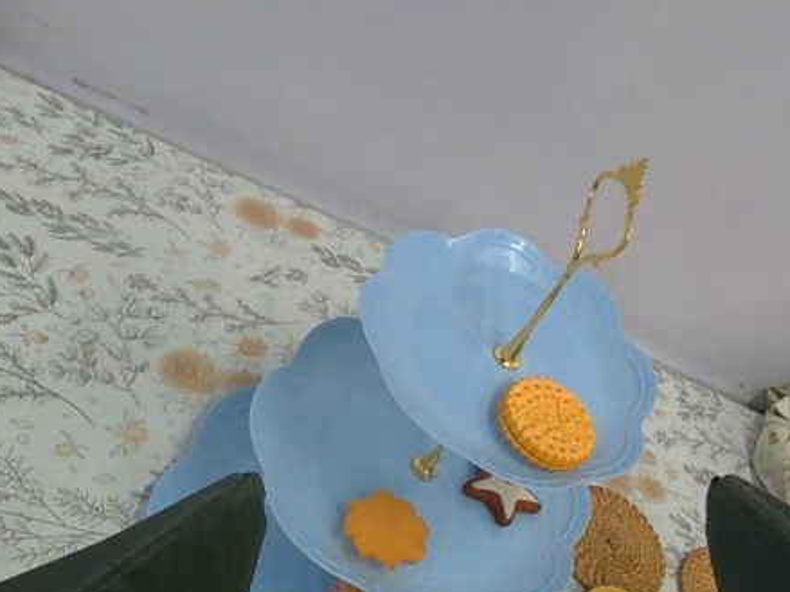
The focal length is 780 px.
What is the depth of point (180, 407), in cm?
51.4
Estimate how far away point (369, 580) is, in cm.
37.0
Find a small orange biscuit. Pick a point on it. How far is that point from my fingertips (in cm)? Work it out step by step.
Where the fingertips would meet: pixel (487, 493), depth: about 14.9 cm
Small orange biscuit: pixel (544, 414), depth: about 35.1 cm
Forward = object depth - fingertip depth = 35.1 - 14.9 = 20.2 cm
Right of the fingertips: about 2.3 cm
Down from the fingertips: about -1.0 cm
Distance = sqrt(forward^2 + right^2 + down^2) = sqrt(20.2^2 + 2.3^2 + (-1.0)^2) = 20.4 cm
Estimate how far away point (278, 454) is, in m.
0.39
